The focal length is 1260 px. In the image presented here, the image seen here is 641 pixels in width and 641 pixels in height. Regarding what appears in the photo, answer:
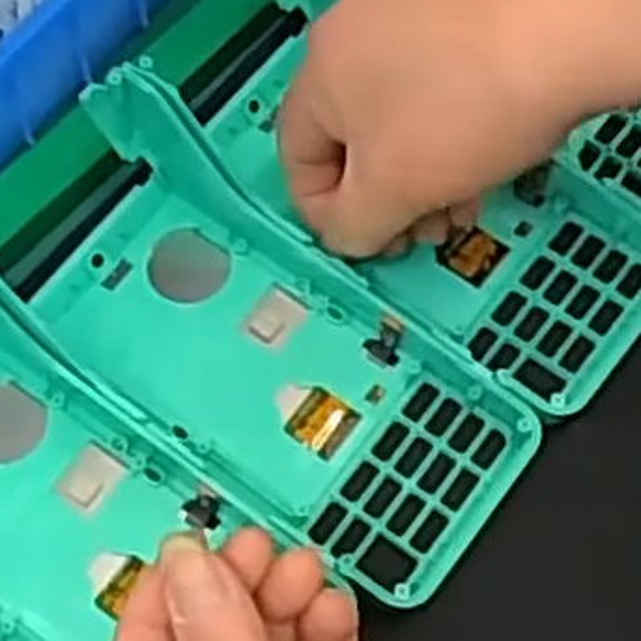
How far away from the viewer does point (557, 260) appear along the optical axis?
0.41 m

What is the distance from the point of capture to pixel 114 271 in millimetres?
406

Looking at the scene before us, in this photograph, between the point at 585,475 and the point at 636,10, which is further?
the point at 585,475

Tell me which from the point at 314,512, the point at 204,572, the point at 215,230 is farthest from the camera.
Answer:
the point at 215,230

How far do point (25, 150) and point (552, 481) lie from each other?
0.20m

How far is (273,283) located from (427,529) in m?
0.09

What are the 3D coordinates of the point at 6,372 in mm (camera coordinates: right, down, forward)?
(-99, 17, 390)

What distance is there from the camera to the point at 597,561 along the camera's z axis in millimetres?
393

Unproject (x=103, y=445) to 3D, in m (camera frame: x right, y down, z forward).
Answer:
(-0.066, 0.038, 0.380)

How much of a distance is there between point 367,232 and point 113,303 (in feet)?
0.29

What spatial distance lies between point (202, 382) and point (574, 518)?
0.12 meters

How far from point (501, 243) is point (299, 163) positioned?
7.2 cm

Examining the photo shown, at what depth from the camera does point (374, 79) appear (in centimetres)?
33.4

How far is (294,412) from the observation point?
15.25 inches

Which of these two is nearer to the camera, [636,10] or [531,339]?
[636,10]

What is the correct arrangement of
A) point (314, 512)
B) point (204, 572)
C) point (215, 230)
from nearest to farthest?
point (204, 572) < point (314, 512) < point (215, 230)

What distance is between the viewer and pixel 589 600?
38.6 cm

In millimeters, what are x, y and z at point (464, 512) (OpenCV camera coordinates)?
(42, 56, 370)

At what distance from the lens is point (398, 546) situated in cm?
37.2

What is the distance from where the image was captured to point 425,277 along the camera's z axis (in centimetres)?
40.3

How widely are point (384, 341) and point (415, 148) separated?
7.7 cm

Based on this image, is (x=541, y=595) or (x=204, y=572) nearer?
(x=204, y=572)

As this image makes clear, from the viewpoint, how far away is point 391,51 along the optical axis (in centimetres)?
33.0
